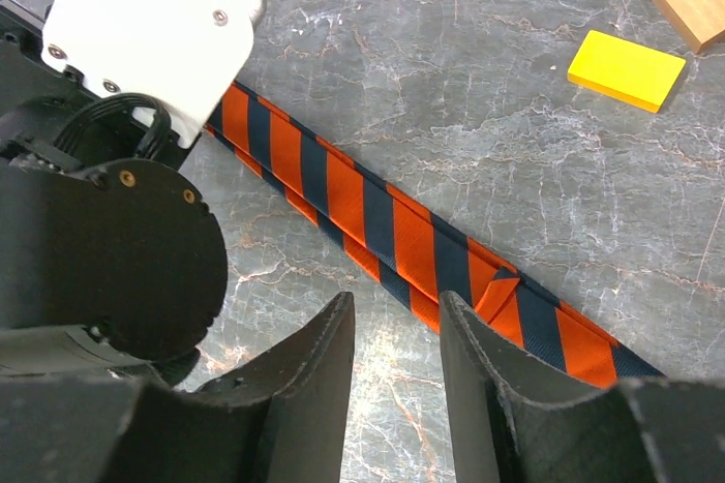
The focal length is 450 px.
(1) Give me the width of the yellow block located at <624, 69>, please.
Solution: It measures about 2.8 cm.
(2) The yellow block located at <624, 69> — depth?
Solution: Depth: 22.7 cm.
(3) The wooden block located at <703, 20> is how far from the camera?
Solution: Approximately 21.6 cm.
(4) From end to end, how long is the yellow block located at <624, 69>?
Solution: Roughly 4.9 cm.
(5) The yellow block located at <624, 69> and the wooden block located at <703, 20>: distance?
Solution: Around 4.0 cm.
